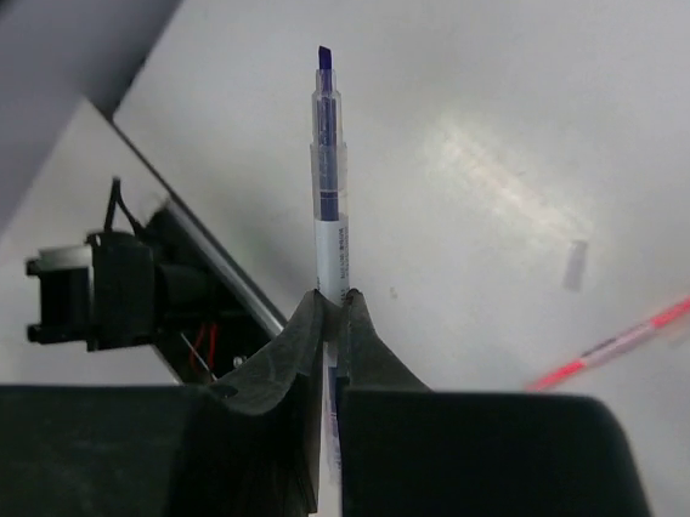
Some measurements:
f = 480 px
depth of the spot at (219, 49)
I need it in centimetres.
roughly 49.1 cm
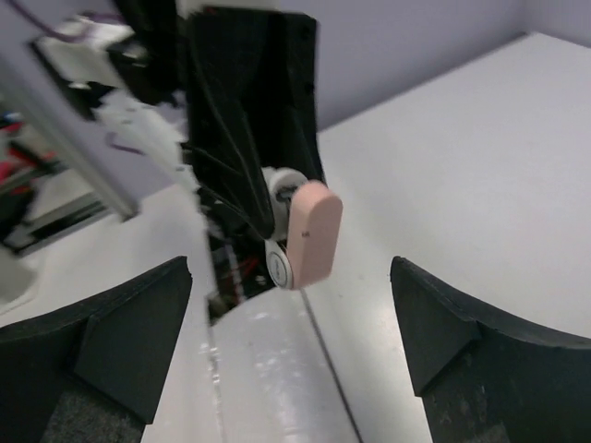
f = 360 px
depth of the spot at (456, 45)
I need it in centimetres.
roughly 82.9 cm
